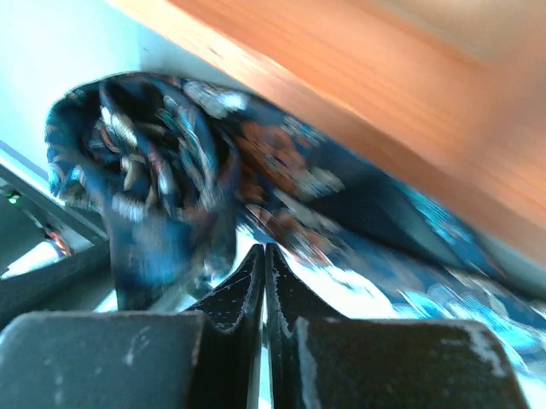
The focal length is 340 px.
Tell me how far into the scene the spot at (227, 208) sits, measured from the camera. (Unit: millimetres) 123
Tell me how far into the scene the spot at (204, 37) sits, measured from the camera. (Unit: millimetres) 57
Tell me how far into the scene the spot at (362, 202) sits, measured from the camera. (Unit: millimetres) 114
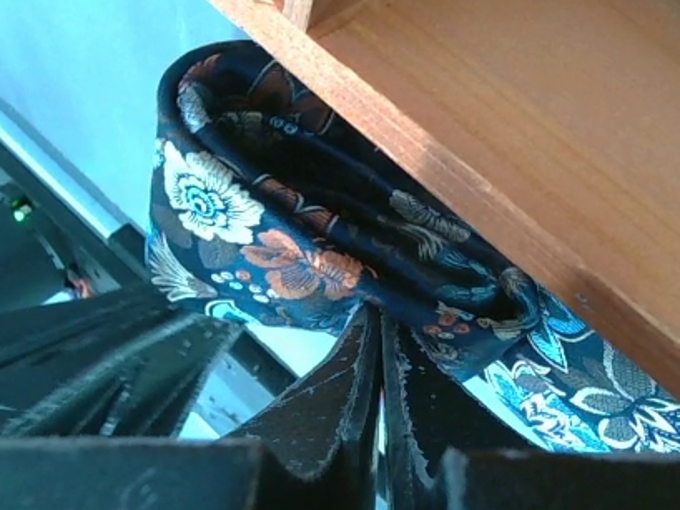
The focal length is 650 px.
Tell me how far into the scene the spot at (526, 53) sits, measured from the camera. (Unit: millimetres) 71
Tell me how far into the scene the spot at (487, 462) sits, measured from the camera. (Unit: millimetres) 33
Tell me how far into the scene the spot at (143, 341) sits, measured from the camera. (Unit: millimetres) 159
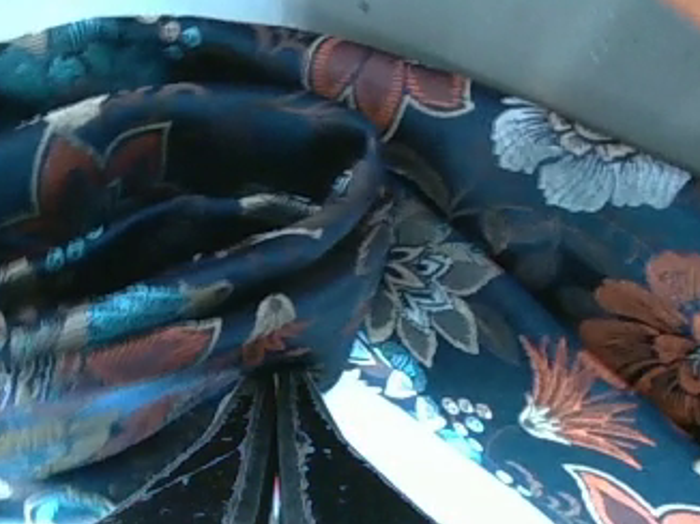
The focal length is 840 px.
Tell me how far into the scene the spot at (503, 447) sits, measured from the camera. (Unit: millimetres) 132
Tell me how far into the scene the spot at (159, 372) sits, measured from the camera. (Unit: millimetres) 104
Tell me how far into the scene the spot at (35, 477) sits, measured from the camera. (Unit: millimetres) 112
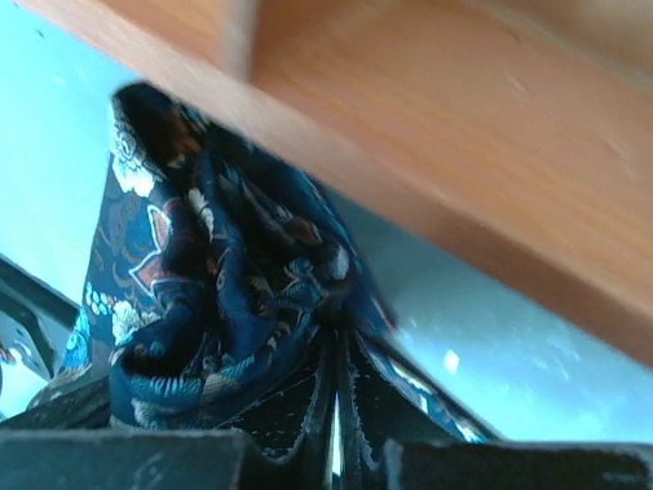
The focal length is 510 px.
Tell me how far into the scene the spot at (314, 247) sits, measured from the camera. (Unit: millimetres) 122
Tell me how far into the scene the spot at (151, 384) sits, measured from the camera. (Unit: millimetres) 86
Tell me how far into the scene the spot at (481, 313) sits, measured from the camera. (Unit: millimetres) 122
